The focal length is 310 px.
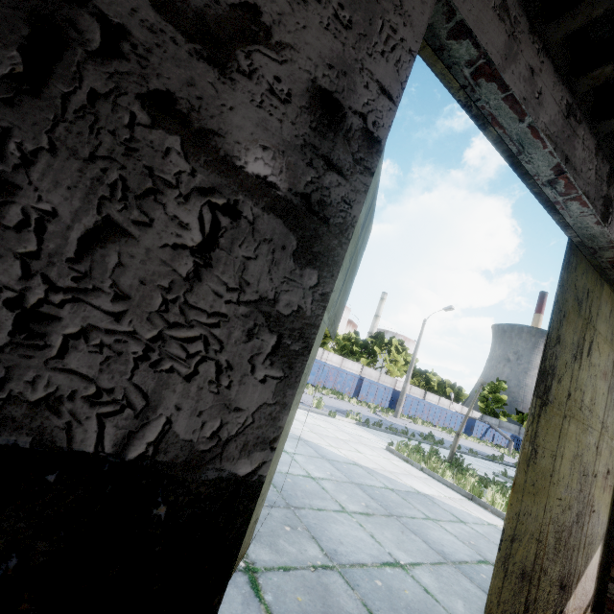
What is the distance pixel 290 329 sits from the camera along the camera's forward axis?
1.30m

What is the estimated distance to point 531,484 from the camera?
2982 mm

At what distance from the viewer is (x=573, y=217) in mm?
2998

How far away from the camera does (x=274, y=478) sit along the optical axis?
468 cm

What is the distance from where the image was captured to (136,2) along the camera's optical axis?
0.99m

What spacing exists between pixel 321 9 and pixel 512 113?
1713mm

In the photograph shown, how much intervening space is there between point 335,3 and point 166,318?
155 centimetres

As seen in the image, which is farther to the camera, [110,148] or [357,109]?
[357,109]

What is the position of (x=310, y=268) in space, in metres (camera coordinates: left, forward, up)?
(-0.01, 1.34, 0.17)

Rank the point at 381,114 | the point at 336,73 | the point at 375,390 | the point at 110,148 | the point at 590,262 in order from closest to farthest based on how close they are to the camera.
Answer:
1. the point at 110,148
2. the point at 336,73
3. the point at 381,114
4. the point at 590,262
5. the point at 375,390

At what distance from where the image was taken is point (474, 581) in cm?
379

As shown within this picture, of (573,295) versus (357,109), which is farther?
(573,295)

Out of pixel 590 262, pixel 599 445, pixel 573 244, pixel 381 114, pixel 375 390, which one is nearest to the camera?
pixel 381 114

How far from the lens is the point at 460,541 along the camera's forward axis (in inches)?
192

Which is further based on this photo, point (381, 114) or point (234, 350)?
point (381, 114)

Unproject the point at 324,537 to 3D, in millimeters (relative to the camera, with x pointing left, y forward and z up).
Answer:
(-205, 3543, -2663)

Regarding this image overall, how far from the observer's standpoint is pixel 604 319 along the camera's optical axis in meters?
3.79

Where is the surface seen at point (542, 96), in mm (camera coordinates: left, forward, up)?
(-1761, 2295, 1574)

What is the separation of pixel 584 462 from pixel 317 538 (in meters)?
3.25

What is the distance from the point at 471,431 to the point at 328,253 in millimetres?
42565

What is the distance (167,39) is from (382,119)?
3.19ft

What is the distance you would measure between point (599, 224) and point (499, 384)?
190ft

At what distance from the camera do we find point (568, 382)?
3.32 m
